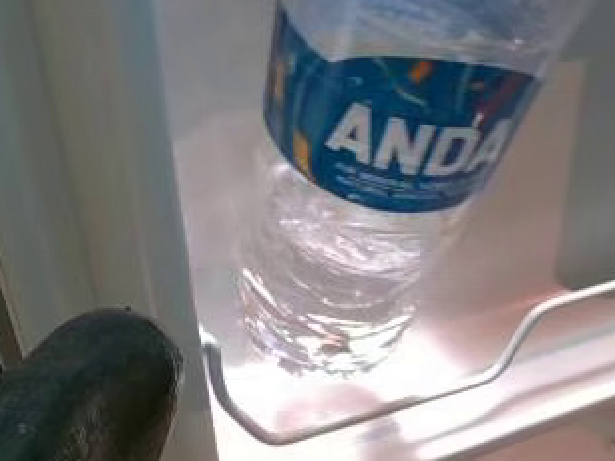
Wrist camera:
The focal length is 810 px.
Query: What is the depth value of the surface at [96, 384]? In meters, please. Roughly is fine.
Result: Its depth is about 0.08 meters.
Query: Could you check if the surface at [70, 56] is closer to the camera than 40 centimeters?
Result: yes
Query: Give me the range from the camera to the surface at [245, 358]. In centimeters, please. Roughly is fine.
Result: 28 centimeters.
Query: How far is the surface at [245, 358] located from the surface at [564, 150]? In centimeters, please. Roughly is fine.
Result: I'd say 15 centimeters.
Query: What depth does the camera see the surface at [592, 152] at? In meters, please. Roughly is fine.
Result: 0.32 meters from the camera.
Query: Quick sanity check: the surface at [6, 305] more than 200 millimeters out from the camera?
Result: yes
